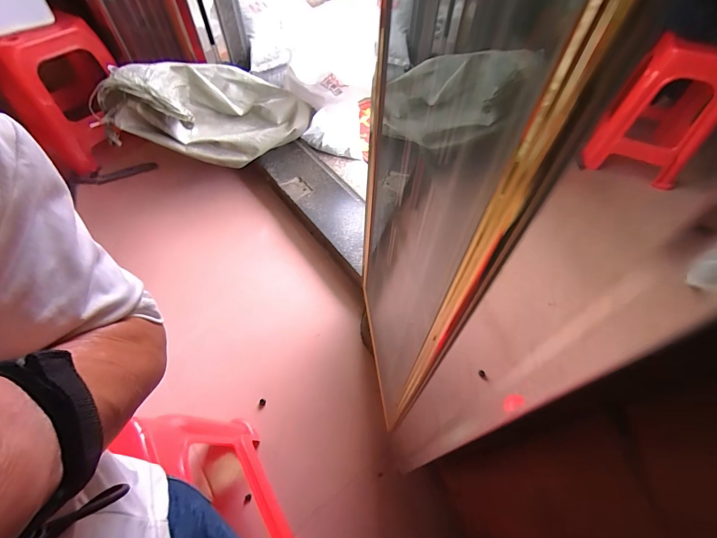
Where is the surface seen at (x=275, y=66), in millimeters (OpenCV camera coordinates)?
(-370, -907, 1479)

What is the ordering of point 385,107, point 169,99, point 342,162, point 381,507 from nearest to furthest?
point 381,507
point 169,99
point 385,107
point 342,162

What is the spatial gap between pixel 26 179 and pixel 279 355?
2.961 ft

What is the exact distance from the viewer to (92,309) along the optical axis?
203mm

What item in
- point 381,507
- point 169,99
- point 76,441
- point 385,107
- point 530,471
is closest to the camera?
point 76,441

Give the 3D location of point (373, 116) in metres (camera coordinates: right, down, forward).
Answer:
(0.066, -0.661, 1.436)

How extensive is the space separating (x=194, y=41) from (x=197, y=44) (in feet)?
0.070

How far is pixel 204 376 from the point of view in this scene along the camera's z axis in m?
0.939

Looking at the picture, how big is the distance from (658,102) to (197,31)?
1603mm

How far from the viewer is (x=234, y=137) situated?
4.004 feet

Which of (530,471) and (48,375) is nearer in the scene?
(48,375)

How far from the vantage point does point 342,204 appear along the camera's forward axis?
4.026ft

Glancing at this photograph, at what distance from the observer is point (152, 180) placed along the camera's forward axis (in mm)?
1507

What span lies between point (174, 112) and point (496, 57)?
109.8 cm

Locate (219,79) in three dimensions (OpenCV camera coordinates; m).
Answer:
(-0.546, -0.742, 1.295)

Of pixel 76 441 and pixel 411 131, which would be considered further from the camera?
pixel 411 131

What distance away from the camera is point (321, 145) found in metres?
1.489

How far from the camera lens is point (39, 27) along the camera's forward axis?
1.245 m

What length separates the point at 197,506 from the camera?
338 millimetres

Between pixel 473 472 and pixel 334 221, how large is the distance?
33.76 inches

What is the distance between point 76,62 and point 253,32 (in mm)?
709

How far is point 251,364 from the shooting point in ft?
3.232

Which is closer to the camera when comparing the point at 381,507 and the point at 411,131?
the point at 381,507
